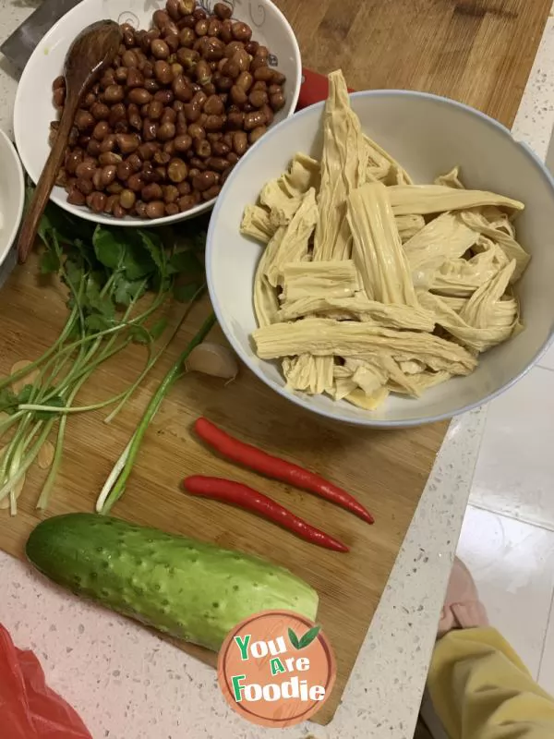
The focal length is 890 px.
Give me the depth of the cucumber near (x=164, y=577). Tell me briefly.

The camera is separated from the cucumber near (x=164, y=577) by 43.0 cm.

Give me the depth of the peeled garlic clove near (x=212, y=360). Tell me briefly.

The camera is separated from the peeled garlic clove near (x=212, y=360) by 47.7 cm.

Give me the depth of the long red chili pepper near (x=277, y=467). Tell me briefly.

The camera is separated from the long red chili pepper near (x=277, y=467) by 46.9 cm.

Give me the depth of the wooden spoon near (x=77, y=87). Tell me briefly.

The camera is separated from the wooden spoon near (x=77, y=87) by 48.5 cm.

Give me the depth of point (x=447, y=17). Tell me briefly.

The camera is separated from point (x=447, y=17) by 54.3 cm.

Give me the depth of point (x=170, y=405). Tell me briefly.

The camera is separated from point (x=170, y=405) by 49.0 cm.

